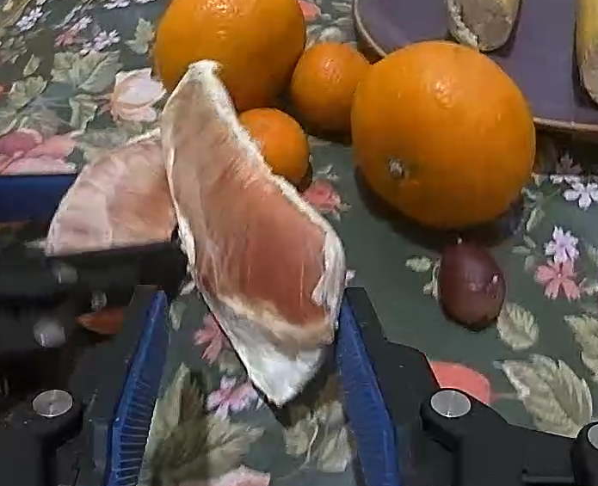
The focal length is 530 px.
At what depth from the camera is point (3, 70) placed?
0.26 metres

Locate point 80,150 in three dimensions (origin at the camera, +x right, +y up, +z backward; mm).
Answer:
(-95, 39, -215)

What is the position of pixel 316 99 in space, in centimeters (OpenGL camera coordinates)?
(0.7, 5.6, -20.2)

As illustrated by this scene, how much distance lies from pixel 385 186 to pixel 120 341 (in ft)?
0.34

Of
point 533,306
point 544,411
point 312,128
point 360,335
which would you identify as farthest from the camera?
point 312,128

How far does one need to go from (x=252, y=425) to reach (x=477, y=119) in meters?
0.11

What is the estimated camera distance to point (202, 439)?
0.464 ft

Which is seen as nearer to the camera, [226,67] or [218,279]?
[218,279]

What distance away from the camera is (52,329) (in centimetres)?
10.4

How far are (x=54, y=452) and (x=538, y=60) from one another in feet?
0.80

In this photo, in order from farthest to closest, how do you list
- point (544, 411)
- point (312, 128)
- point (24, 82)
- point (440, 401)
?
point (24, 82) → point (312, 128) → point (544, 411) → point (440, 401)

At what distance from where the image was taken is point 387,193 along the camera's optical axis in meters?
0.17

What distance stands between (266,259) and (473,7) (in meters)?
0.17

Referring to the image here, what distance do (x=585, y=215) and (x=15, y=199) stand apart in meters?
0.21

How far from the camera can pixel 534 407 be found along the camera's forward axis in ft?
0.45

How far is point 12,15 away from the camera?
1.217ft

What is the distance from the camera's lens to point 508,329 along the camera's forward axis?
15.5cm

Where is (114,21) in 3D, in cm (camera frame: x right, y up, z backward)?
(-10.2, 12.2, -26.4)

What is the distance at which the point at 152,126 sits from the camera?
0.23m

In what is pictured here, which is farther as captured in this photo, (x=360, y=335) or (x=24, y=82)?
(x=24, y=82)

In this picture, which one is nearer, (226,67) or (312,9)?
(226,67)

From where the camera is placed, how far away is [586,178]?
0.600 ft
